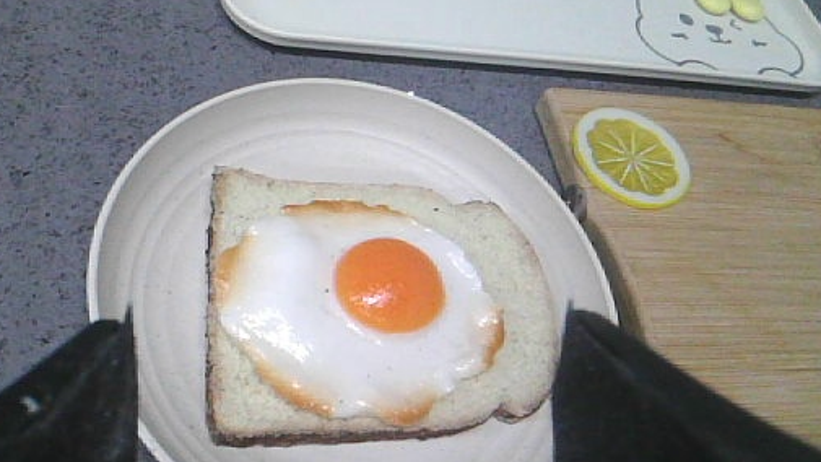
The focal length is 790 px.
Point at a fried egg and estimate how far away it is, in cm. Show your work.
Pixel: (361, 313)
Edge pixels: (283, 211), (431, 404)
Size in pixels = sqrt((431 - 283)^2 + (404 - 211)^2) = 243 px
Actual size: about 8.9 cm
Distance = focal length * actual size / size in pixels = 790 * 8.9 / 243 = 28.9 cm
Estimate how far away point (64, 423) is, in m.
0.084
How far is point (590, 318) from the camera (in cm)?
10.6
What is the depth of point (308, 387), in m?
0.267
